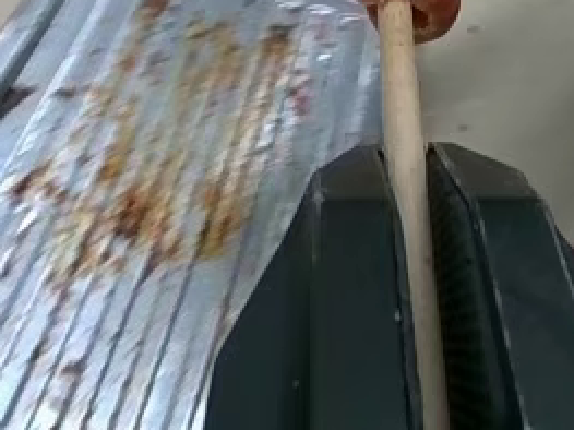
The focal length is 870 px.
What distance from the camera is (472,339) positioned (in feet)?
0.22

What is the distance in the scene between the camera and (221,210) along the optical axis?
25.7cm

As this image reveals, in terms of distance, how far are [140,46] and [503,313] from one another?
25.1 cm

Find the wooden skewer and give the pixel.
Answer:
(404, 164)

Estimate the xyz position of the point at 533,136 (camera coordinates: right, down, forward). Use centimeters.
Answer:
(8.4, -2.7, 29.0)

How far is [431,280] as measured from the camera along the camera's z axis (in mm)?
82

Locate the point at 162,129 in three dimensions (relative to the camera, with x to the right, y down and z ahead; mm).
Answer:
(-40, -28, 275)

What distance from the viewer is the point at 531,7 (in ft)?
1.11

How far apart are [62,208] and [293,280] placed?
191 millimetres

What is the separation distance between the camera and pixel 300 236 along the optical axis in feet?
0.26

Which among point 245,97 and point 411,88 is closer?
point 411,88

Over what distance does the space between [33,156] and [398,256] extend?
0.21 metres

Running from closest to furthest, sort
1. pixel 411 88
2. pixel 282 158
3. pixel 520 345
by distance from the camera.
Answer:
pixel 520 345 → pixel 411 88 → pixel 282 158

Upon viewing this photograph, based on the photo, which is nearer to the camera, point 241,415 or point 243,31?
point 241,415

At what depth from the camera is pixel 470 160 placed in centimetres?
8.6

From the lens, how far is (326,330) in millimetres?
66

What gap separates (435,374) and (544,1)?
0.30 metres

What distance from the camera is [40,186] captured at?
257 millimetres
